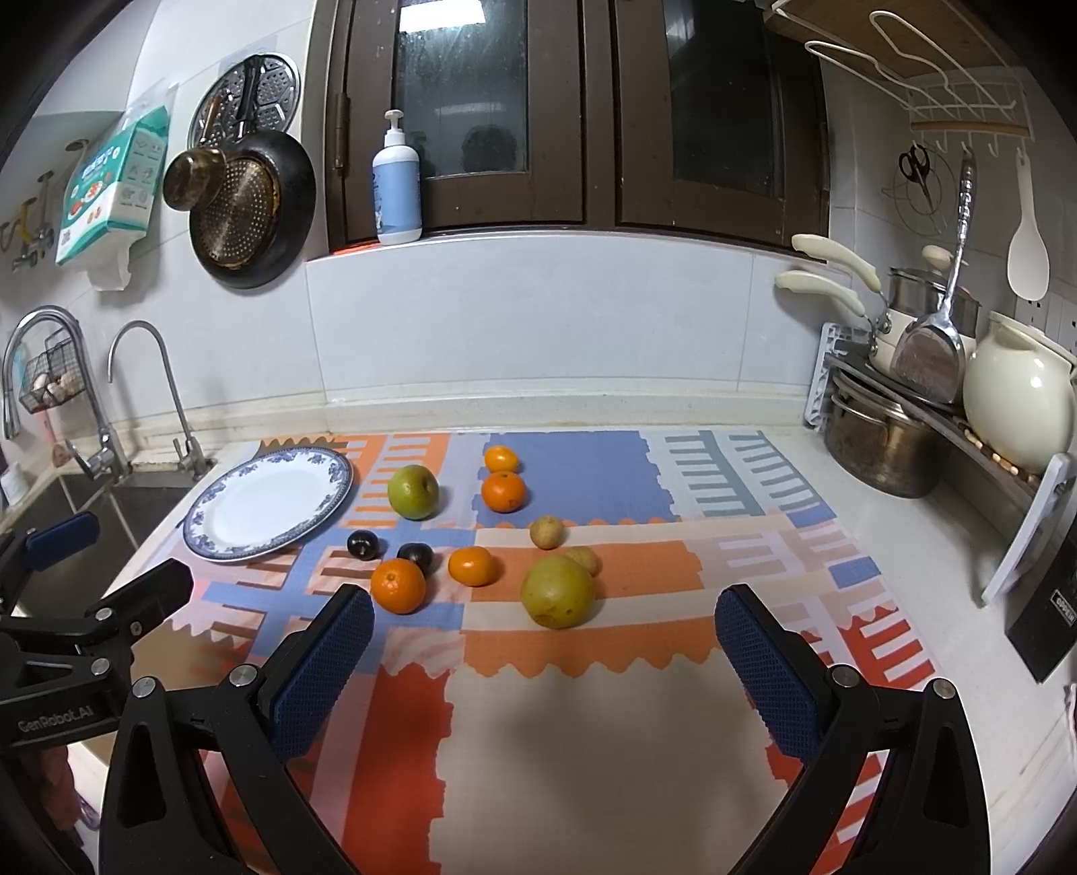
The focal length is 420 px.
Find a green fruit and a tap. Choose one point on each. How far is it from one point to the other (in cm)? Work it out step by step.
Green fruit: at (559, 587), depth: about 25.2 cm
Tap: at (192, 460), depth: about 44.8 cm
Gap across the image: about 53.5 cm
Depth gap = 44.8 - 25.2 = 19.6 cm
Straight-line distance = sqrt(gap across the image^2 + depth gap^2) = sqrt(53.5^2 + 19.6^2) = 57.0 cm
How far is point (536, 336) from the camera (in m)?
0.503
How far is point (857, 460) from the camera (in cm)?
41.6
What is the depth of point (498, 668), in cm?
24.0
